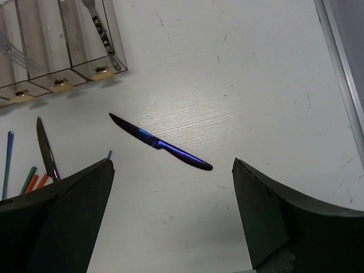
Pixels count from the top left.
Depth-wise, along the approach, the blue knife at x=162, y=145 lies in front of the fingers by 16 cm.
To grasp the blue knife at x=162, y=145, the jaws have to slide left.
